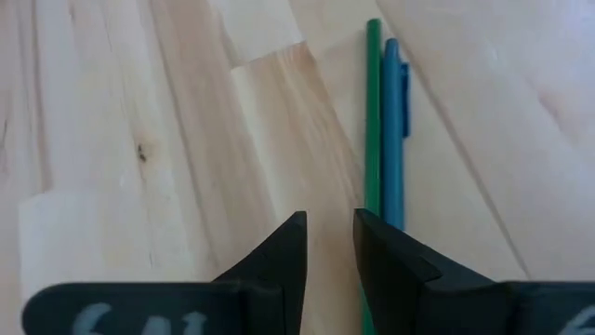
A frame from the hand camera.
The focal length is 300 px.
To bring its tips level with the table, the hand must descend 2.6 cm.
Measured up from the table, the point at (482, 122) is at 0.0 cm.
